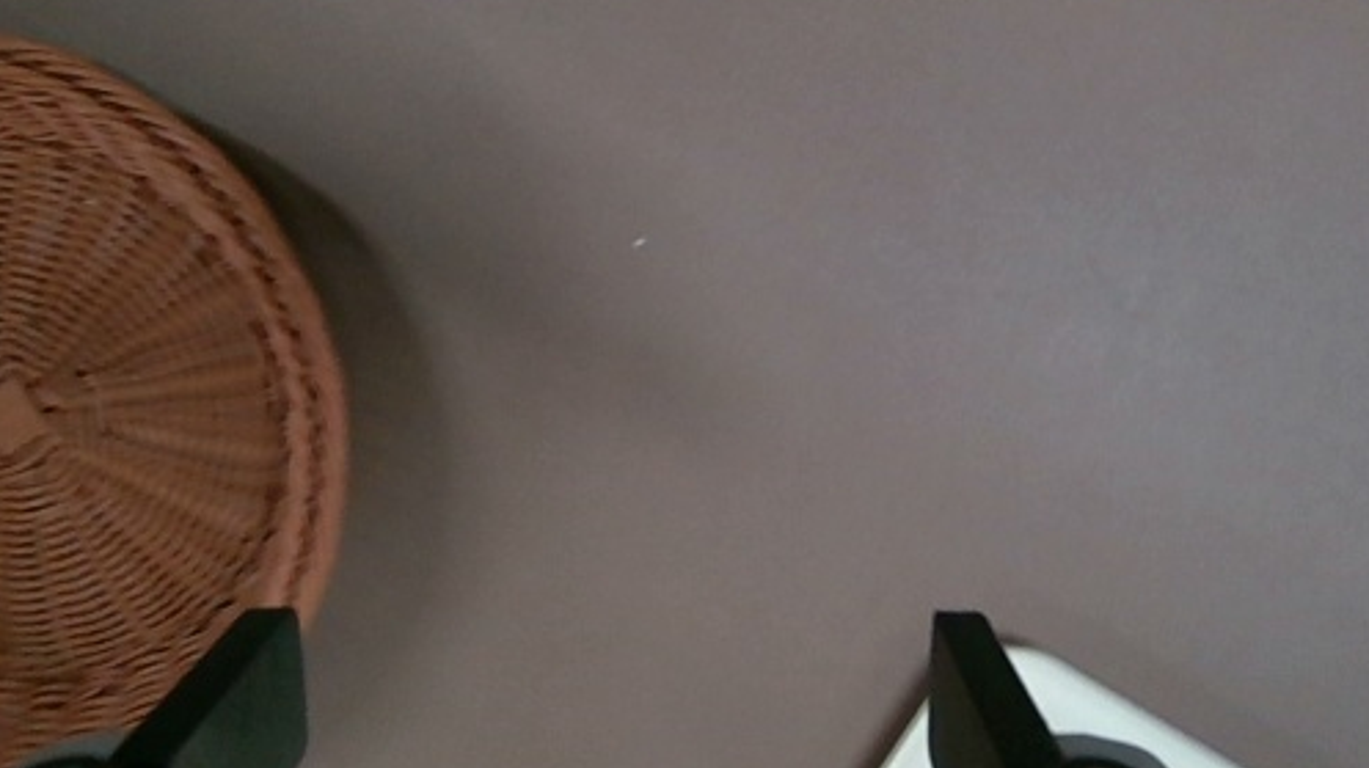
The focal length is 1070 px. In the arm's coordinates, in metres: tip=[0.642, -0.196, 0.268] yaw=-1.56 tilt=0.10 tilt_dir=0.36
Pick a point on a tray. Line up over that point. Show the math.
Tray: at (1166, 741)
Spot straight below the gripper: (693, 363)
Error right in the image: about 0.191 m
Error up in the image: about -0.156 m
Image right, in the arm's axes = (cos(yaw), sin(yaw)) = (cos(-1.56), sin(-1.56)) = (0.011, -1.000)
Image up, in the arm's axes = (-sin(yaw), cos(yaw)) = (1.000, 0.011)
Move = error right * image right + error up * image up = 0.191 * (0.011, -1.000) + (-0.156) * (1.000, 0.011) = (-0.154, -0.193) m
New position = tip + move = (0.642, -0.196) + (-0.154, -0.193) = (0.488, -0.389) m
Distance to move = sqrt((-0.154)^2 + (-0.193)^2) = 0.247 m
Lined up before the move (within 0.02 m)? 0.247 >= 0.02, so no
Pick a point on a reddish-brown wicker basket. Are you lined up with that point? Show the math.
Reddish-brown wicker basket: at (39, 433)
Spot straight below the gripper: (693, 363)
Error right in the image: about -0.259 m
Error up in the image: about -0.025 m
Image right, in the arm's axes = (cos(yaw), sin(yaw)) = (cos(-1.56), sin(-1.56)) = (0.011, -1.000)
Image up, in the arm's axes = (-sin(yaw), cos(yaw)) = (1.000, 0.011)
Move = error right * image right + error up * image up = -0.259 * (0.011, -1.000) + (-0.025) * (1.000, 0.011) = (-0.028, 0.259) m
New position = tip + move = (0.642, -0.196) + (-0.028, 0.259) = (0.614, 0.063) m
Distance to move = sqrt((-0.028)^2 + 0.259^2) = 0.261 m
Lined up (within 0.02 m)? 0.261 >= 0.02, so no
